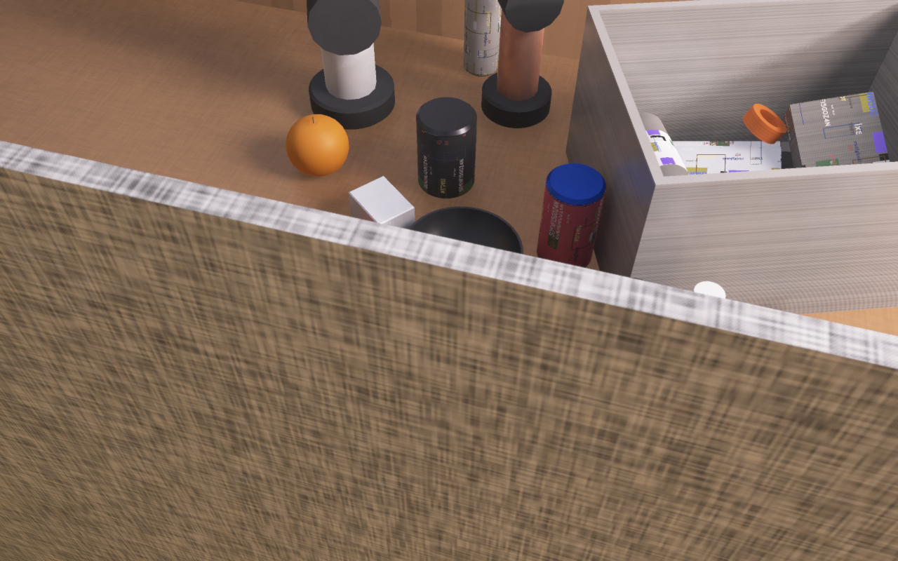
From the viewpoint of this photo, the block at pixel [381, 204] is 97.0 cm away.
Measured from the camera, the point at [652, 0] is 138.2 cm away.
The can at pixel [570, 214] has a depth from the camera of 88.0 cm.
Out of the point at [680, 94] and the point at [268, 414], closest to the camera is the point at [268, 414].
